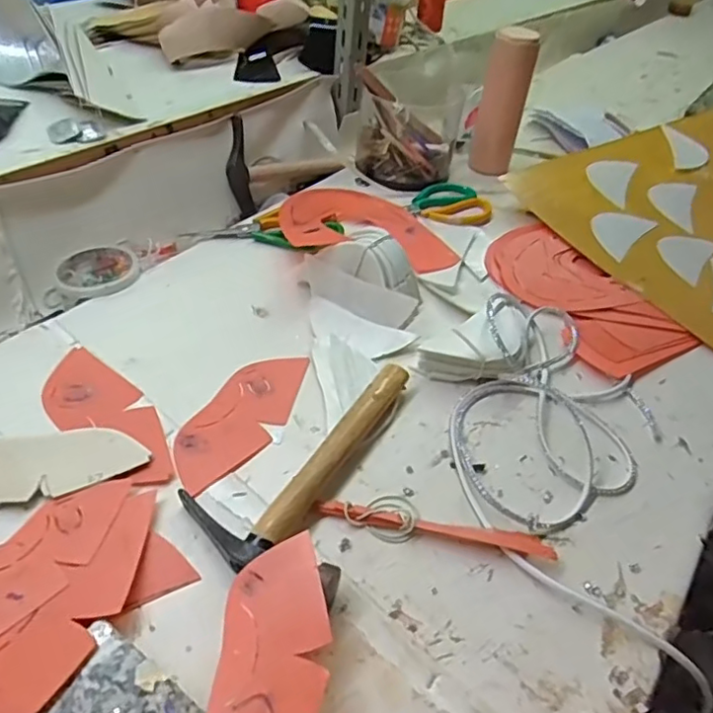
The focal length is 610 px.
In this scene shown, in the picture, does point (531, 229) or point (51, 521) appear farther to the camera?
point (531, 229)

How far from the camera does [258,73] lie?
2.948ft

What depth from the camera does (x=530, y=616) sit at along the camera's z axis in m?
0.433

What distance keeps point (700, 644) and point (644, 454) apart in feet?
2.924

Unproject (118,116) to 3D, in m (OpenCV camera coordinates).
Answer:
(-0.283, -0.285, 0.725)

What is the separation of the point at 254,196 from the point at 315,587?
59.5 cm

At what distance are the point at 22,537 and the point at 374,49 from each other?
3.012 feet

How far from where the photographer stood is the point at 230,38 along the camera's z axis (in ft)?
3.010

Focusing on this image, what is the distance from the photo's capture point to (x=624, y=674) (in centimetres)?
40.4

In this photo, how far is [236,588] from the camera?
1.309 feet

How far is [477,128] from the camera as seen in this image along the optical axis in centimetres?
91.7

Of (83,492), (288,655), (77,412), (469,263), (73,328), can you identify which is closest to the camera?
(288,655)

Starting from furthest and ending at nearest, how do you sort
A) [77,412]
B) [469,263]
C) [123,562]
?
[469,263]
[77,412]
[123,562]

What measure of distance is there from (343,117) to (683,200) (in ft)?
1.683

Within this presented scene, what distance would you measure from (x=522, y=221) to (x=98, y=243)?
1.759 feet

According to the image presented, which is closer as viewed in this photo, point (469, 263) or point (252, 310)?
point (252, 310)

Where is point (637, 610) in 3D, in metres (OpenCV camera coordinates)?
(0.203, 0.183, 0.441)

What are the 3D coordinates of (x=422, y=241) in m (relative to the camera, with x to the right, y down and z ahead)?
(0.083, -0.146, 0.775)

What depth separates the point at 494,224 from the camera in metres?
0.828

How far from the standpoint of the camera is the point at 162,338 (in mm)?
616

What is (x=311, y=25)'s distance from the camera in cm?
90.5

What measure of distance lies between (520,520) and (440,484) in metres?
0.069

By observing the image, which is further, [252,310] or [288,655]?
[252,310]
